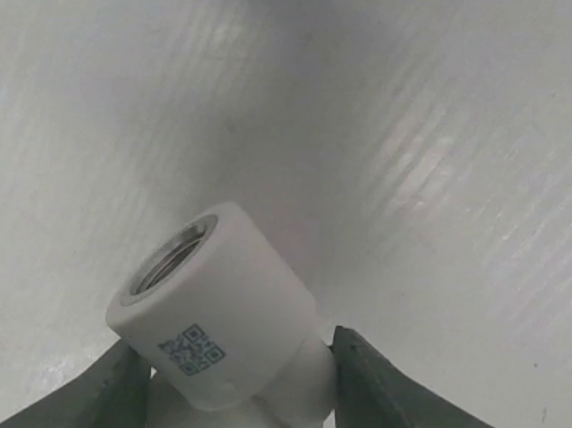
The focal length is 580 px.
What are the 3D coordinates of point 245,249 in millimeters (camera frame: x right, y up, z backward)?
(-8, -7, -113)

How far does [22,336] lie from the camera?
168mm

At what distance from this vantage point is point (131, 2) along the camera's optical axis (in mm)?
140

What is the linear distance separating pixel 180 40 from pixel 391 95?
53 mm

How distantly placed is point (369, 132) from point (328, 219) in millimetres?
25

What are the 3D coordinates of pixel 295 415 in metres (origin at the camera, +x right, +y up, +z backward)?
(0.002, -0.044, -0.123)

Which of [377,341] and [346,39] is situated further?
[377,341]

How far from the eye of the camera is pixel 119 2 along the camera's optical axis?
14.0cm

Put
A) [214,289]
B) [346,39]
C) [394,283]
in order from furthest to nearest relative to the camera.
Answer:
[394,283] > [346,39] > [214,289]

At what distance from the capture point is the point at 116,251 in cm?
15.9

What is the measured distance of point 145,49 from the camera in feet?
0.469

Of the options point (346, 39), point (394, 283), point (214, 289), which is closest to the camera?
point (214, 289)

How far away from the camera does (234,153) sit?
0.151 metres

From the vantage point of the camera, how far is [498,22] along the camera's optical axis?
0.143 meters

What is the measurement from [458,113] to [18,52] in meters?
0.110

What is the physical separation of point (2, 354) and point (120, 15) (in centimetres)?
10.7

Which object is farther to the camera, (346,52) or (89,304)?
(89,304)

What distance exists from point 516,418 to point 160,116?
0.460ft

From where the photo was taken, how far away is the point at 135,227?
15.7 centimetres

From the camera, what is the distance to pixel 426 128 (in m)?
0.150

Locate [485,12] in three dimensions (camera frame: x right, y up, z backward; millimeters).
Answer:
(46, 46, -142)

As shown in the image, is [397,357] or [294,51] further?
[397,357]

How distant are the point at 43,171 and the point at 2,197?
0.049ft
